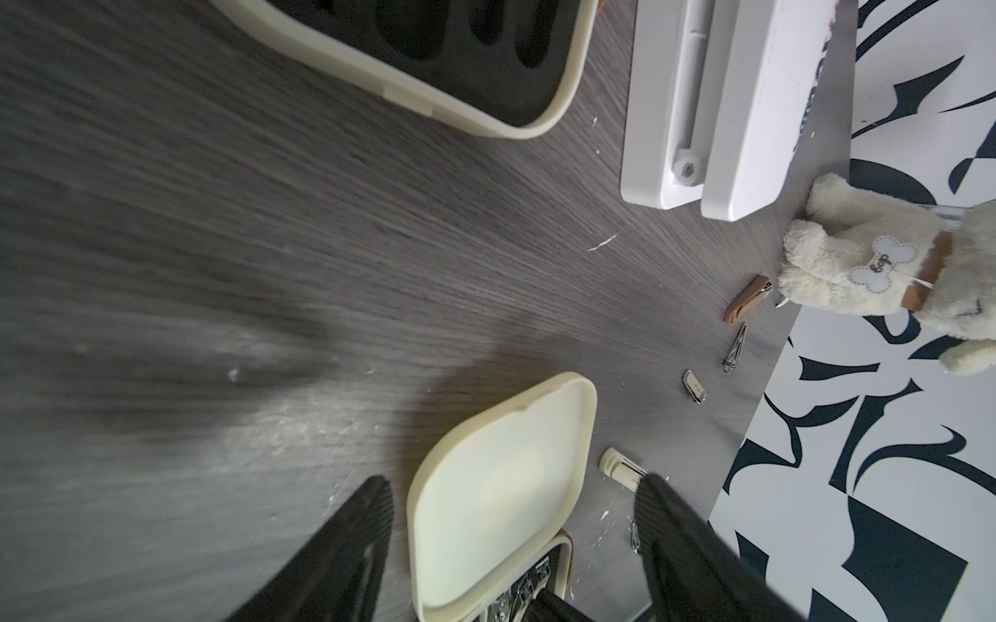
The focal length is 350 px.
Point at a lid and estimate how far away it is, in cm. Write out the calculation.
Location: (496, 486)
Endpoints: (412, 576), (595, 393)
Size in pixels = sqrt((595 - 412)**2 + (576 - 393)**2) = 259 px
Real size ~ 11.2 cm
Depth = focal length * real size / size in pixels = 350 * 11.2 / 259 = 15.1 cm
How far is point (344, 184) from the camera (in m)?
0.10
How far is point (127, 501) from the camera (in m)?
0.09
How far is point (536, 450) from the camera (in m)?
0.17
